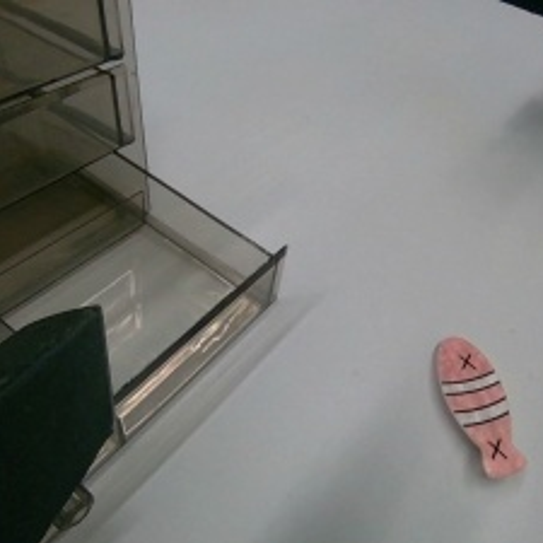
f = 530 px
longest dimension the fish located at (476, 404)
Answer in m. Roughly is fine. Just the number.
0.05
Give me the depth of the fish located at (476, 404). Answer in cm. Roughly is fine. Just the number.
18
